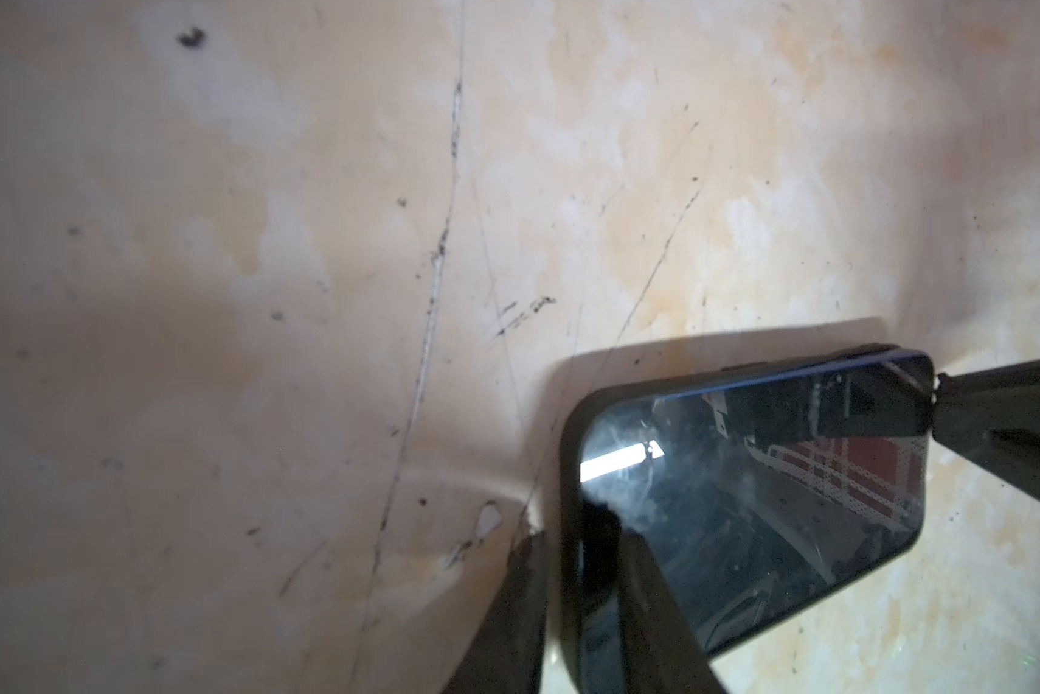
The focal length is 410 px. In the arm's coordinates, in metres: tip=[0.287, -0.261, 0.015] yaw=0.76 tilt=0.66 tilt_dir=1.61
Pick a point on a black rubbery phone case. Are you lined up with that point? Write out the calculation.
Black rubbery phone case: at (567, 457)
Going straight down, the gripper lands at: (577, 563)
Error right in the image: about -0.002 m
Error up in the image: about 0.023 m
Image right, in the arm's axes = (cos(yaw), sin(yaw)) = (cos(0.76), sin(0.76)) = (0.725, 0.689)
Image up, in the arm's axes = (-sin(yaw), cos(yaw)) = (-0.689, 0.725)
Move = error right * image right + error up * image up = -0.002 * (0.725, 0.689) + 0.023 * (-0.689, 0.725) = (-0.017, 0.015) m
New position = tip + move = (0.287, -0.261) + (-0.017, 0.015) = (0.270, -0.246) m
Distance to move = sqrt((-0.017)^2 + 0.015^2) = 0.023 m
Lined up (within 0.02 m)? 0.023 >= 0.02, so no
